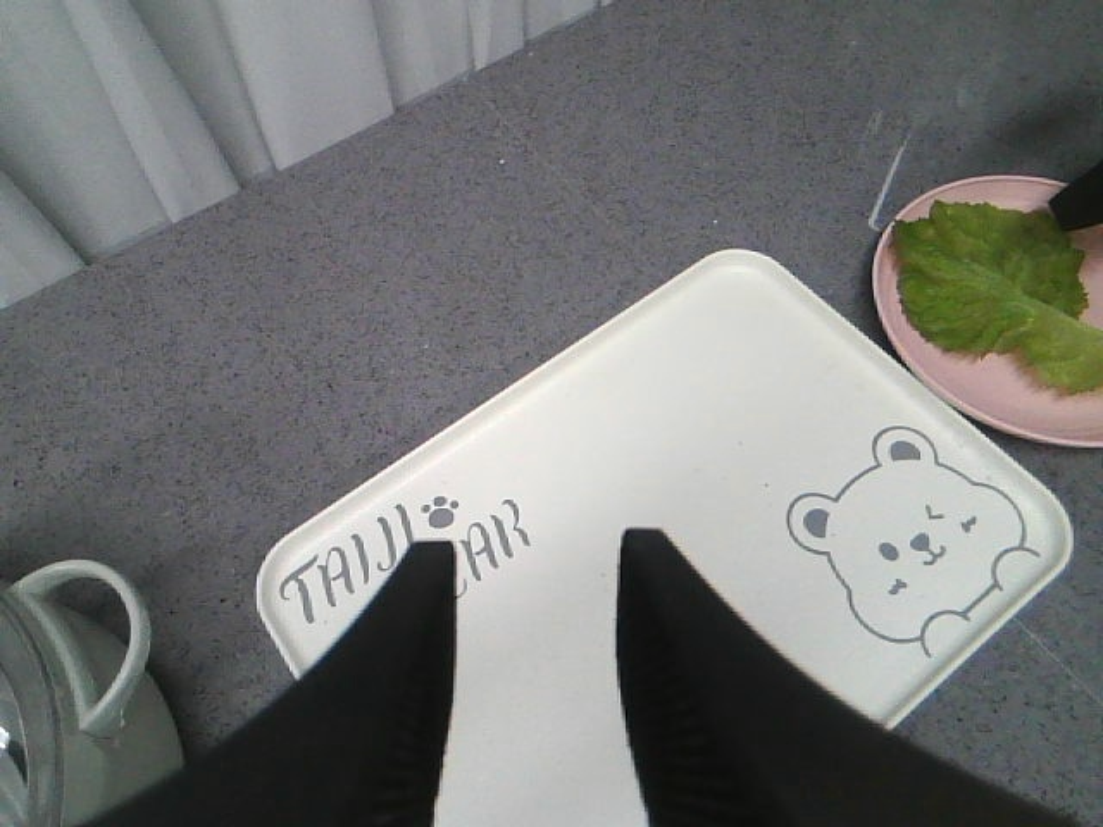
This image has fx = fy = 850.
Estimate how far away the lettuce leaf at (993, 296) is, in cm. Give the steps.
True size ≈ 11.3 cm
Edge pixels: (899, 290), (1087, 302)
Apparent size = √((1087 − 899)² + (302 − 290)²) = 188 px
Distance = focal length × true size ÷ apparent size = 850 × 11.3 ÷ 188 = 51.1 cm
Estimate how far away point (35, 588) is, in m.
0.352
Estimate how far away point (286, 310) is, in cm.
55.8
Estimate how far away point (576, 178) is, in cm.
60.7
